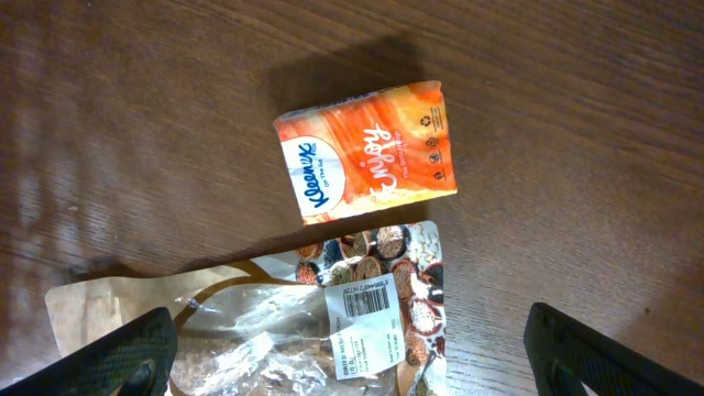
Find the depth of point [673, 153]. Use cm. Depth: 18.2 cm.
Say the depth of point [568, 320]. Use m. Roughly 0.080 m from the viewpoint.
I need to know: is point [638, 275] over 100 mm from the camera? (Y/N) Y.
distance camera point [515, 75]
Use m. Estimated at 0.174 m.
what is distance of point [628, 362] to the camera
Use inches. I'd say 2.5 in.
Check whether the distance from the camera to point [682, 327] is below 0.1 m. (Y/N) N.
